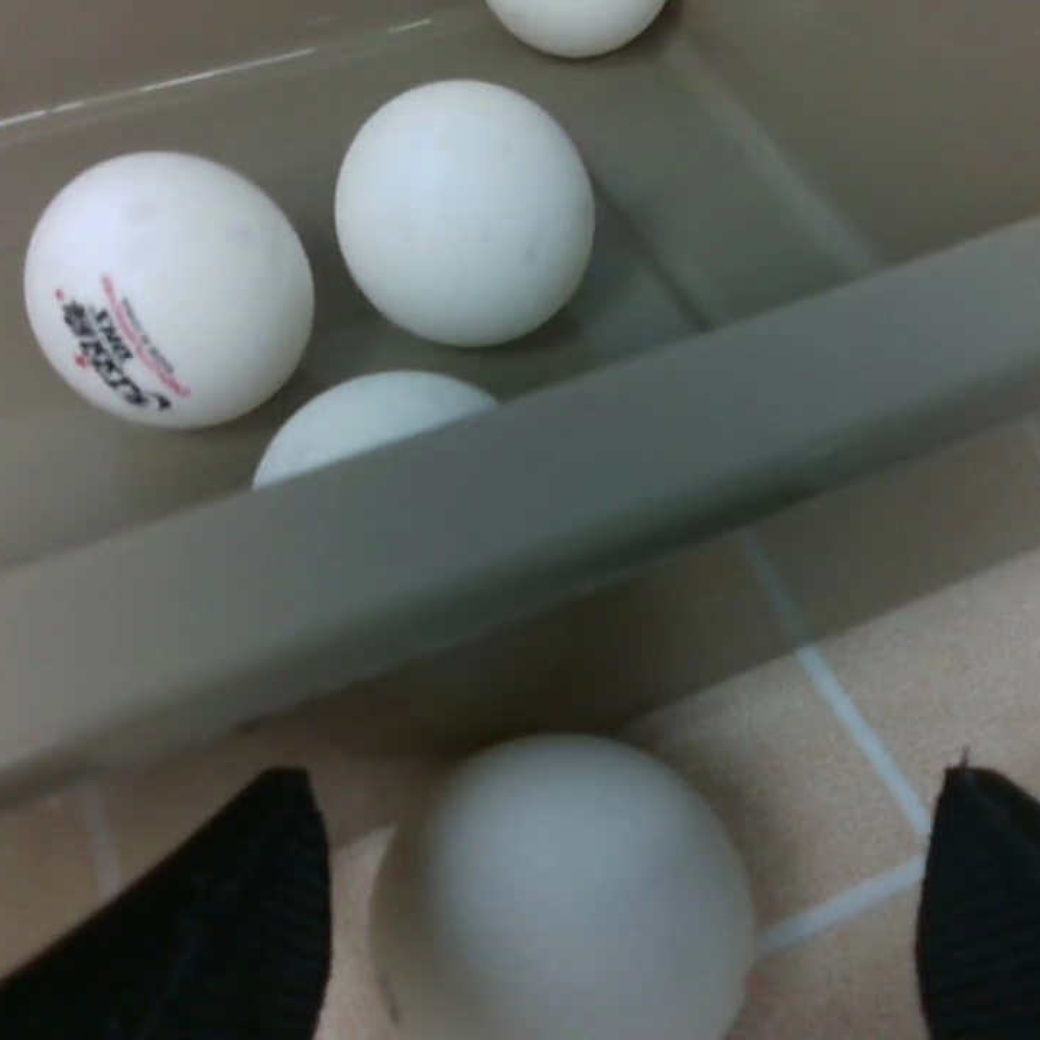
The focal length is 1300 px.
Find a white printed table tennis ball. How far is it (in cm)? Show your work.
Position in the image: (168, 276)
Edges: (25, 290), (312, 290)
Apparent span = 312 - 25 = 287 px
Real span ≈ 3.9 cm
Depth = focal length * real span / apparent span = 1300 * 3.9 / 287 = 17.7 cm
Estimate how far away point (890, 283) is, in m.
0.096
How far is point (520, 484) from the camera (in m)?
0.085
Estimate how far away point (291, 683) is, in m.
0.078
